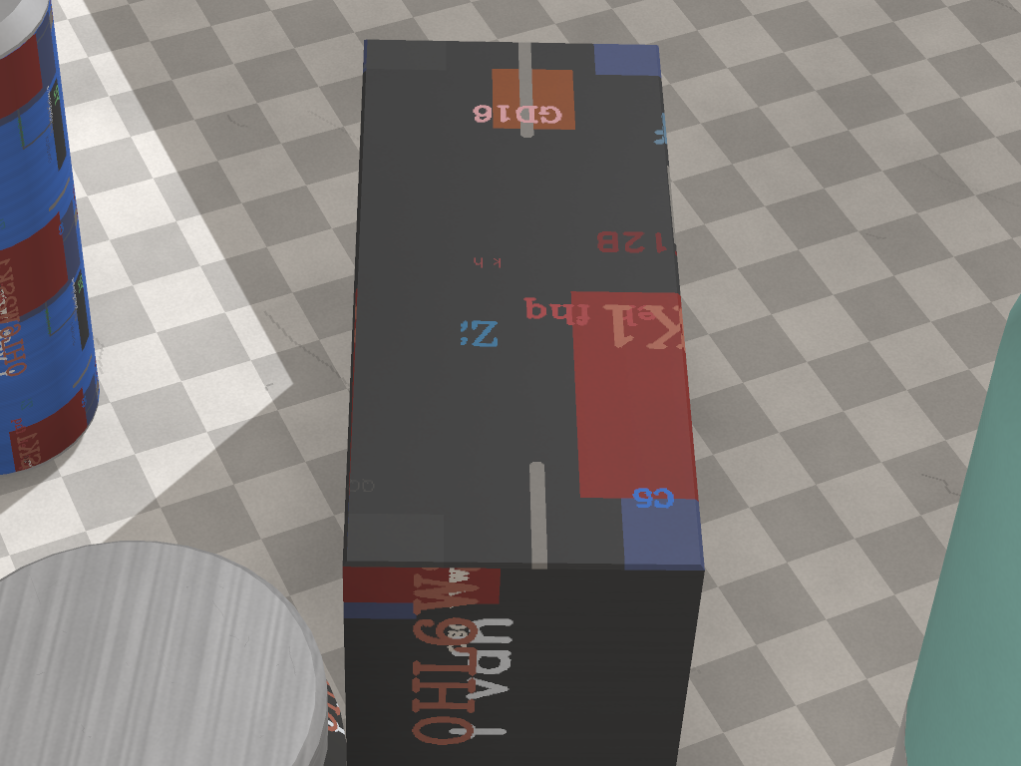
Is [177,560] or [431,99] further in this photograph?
[431,99]

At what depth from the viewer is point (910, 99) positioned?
0.719 m

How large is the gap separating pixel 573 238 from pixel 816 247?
156 mm

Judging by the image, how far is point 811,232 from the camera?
0.678 m

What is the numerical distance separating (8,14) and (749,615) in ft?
0.721

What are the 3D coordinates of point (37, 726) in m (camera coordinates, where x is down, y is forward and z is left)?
(0.061, 0.436, 0.083)

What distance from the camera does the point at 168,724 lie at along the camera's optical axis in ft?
1.434

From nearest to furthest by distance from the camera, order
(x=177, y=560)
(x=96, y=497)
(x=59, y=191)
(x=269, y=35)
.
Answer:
(x=177, y=560), (x=59, y=191), (x=96, y=497), (x=269, y=35)

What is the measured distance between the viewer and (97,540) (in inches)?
23.41

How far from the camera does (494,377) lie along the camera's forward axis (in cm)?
50.5

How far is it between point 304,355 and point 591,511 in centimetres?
17.5

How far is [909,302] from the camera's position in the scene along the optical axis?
26.00 inches

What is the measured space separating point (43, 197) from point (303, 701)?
6.37 inches

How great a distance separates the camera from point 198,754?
43.3 centimetres

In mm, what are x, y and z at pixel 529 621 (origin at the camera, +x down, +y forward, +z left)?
(47, 484, -4)

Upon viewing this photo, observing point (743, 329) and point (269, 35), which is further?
point (269, 35)

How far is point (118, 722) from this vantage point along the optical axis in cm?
43.7
